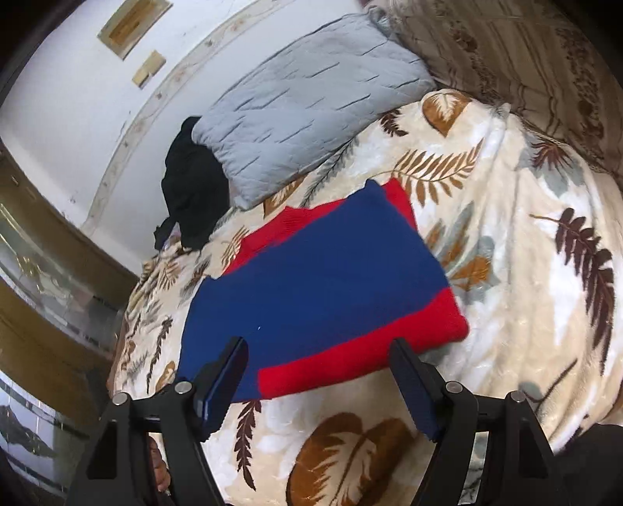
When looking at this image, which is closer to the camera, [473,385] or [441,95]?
[473,385]

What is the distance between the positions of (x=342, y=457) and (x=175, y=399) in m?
0.160

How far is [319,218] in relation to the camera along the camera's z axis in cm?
34.4

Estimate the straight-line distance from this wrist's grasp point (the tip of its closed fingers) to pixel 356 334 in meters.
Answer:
0.077

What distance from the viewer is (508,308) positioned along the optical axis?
0.133 m

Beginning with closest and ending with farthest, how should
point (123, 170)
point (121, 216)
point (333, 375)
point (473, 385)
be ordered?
point (473, 385), point (333, 375), point (123, 170), point (121, 216)

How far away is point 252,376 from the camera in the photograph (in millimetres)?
234

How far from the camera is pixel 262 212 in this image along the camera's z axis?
0.528 m

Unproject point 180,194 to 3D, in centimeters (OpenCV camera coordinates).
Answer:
(-45.2, -26.3, 67.2)

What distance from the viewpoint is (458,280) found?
180mm

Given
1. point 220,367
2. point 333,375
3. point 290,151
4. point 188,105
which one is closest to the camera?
point 220,367

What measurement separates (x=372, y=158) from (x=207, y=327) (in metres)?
0.397

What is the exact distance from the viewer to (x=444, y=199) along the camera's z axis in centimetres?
24.5

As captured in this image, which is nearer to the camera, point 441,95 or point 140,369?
point 441,95

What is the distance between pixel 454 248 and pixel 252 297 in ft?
0.811

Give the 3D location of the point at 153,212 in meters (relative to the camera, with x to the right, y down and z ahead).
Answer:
(-0.859, -0.324, 1.024)

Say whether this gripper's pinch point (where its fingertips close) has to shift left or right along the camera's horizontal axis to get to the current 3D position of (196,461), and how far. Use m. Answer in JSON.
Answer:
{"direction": "left", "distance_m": 0.032}

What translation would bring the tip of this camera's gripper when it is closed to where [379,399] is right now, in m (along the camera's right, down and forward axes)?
(0.050, 0.066, 0.042)

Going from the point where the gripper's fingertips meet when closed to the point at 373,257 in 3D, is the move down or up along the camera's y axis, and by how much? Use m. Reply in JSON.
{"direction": "up", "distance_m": 0.053}

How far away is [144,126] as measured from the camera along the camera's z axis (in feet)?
2.290

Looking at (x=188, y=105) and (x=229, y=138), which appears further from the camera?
(x=188, y=105)

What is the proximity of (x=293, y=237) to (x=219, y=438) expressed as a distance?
0.989 ft

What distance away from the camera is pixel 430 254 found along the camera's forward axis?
190 millimetres

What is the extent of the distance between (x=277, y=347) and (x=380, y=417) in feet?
0.408

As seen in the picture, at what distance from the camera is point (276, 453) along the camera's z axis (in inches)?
7.30

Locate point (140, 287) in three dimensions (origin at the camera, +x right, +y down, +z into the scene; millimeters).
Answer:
(-747, 60, 817)

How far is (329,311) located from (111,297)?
1507mm
